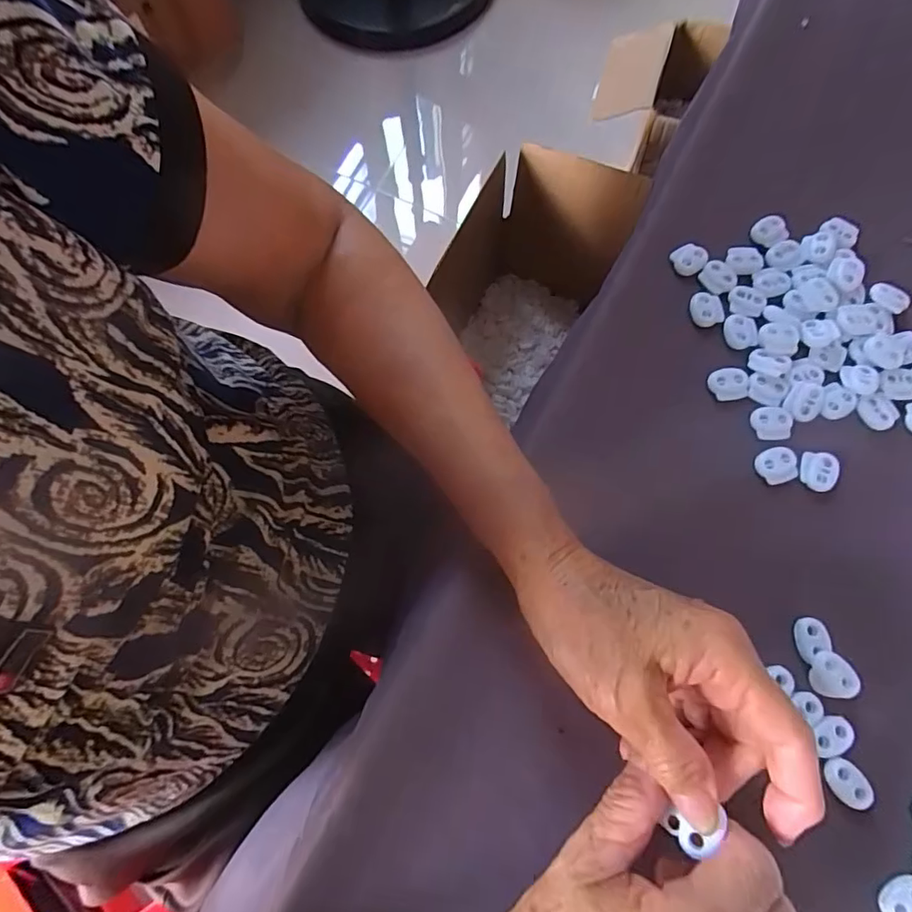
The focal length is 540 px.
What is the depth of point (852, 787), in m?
0.249
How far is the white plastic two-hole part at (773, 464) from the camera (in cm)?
29.9
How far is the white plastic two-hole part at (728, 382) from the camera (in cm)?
31.4
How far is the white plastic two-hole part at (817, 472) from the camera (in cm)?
29.5
